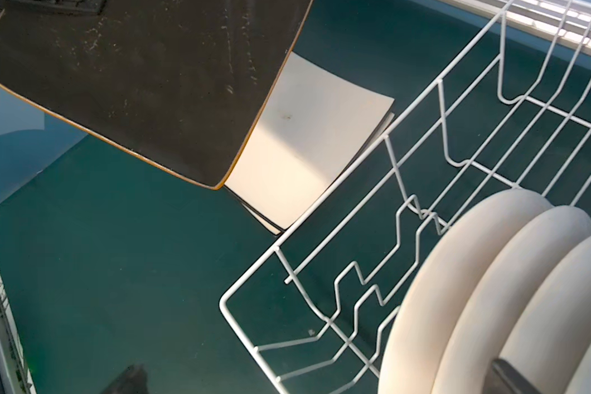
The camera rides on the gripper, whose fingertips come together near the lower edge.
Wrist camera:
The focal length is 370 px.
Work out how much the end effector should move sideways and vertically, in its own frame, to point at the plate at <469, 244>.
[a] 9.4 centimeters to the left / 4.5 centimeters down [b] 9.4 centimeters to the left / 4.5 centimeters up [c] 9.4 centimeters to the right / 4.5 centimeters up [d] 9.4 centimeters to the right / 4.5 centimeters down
d
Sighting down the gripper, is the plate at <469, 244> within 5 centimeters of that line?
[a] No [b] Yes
a
